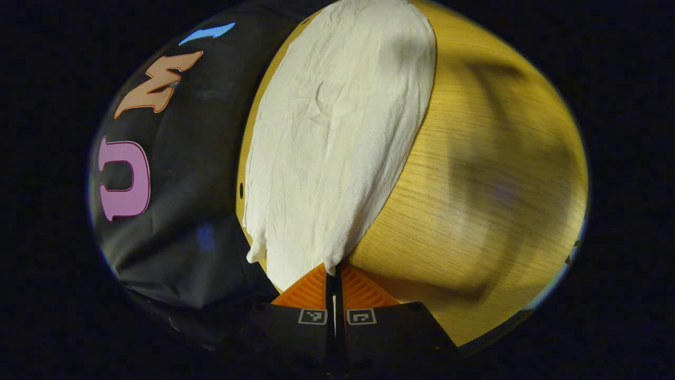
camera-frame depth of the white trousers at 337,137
12.3 centimetres

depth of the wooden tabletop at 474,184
6.2 centimetres

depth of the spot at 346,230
11.4 centimetres

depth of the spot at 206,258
44.1 centimetres

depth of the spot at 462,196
6.8 centimetres

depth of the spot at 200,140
38.4 centimetres

